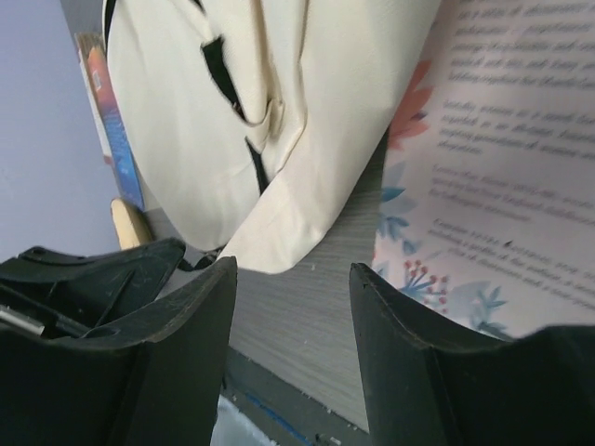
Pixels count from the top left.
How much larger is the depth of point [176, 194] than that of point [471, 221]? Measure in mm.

about 214 mm

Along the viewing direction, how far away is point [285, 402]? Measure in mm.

about 367 mm

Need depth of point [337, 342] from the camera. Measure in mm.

about 265 mm

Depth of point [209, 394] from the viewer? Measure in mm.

about 103 mm

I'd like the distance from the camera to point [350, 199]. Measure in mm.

about 211 mm

